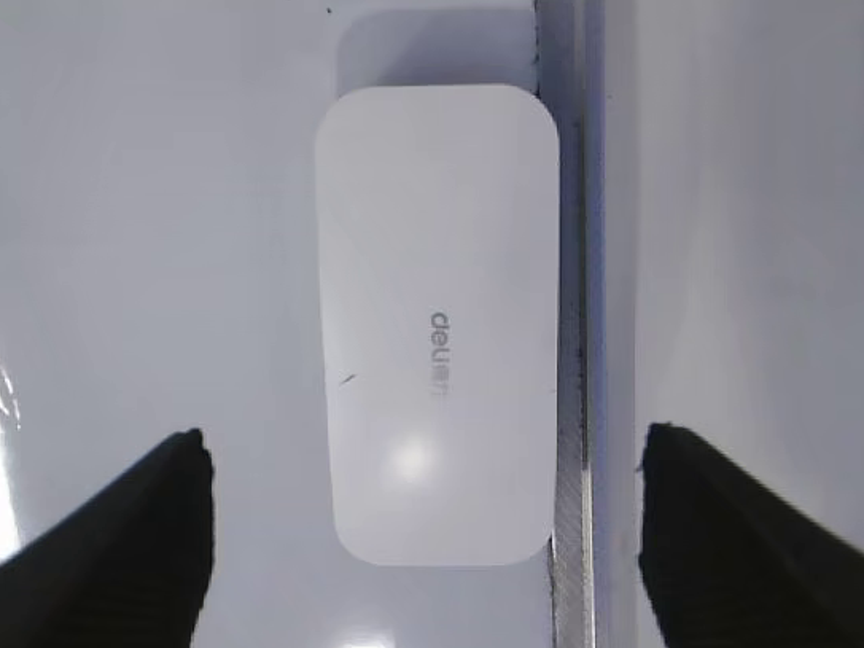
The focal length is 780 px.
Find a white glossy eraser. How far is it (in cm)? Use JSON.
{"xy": [436, 175], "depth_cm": 19.6}
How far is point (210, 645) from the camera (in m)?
0.266
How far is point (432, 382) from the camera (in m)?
0.208
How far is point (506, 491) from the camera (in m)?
0.219
